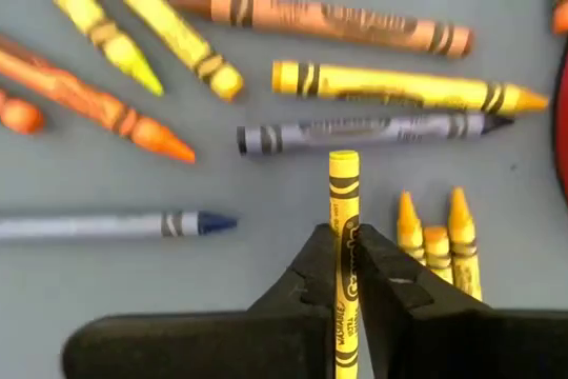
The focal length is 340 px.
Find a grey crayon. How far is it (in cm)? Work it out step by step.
Location: (264, 140)
Endpoints: (238, 141), (513, 120)
Size in the image = √((513 - 238)² + (141 - 120)²) = 276 px
Physical size ≈ 9.0 cm
Distance from the camera = focal length · physical size / size in the image = 340 · 9.0 / 276 = 11.1 cm
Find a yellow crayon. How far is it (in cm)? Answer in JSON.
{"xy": [189, 46], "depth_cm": 9.7}
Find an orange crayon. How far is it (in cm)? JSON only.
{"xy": [7, 110], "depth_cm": 9.6}
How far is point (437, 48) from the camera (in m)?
0.106
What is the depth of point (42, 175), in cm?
10.7
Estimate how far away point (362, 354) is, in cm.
13.2
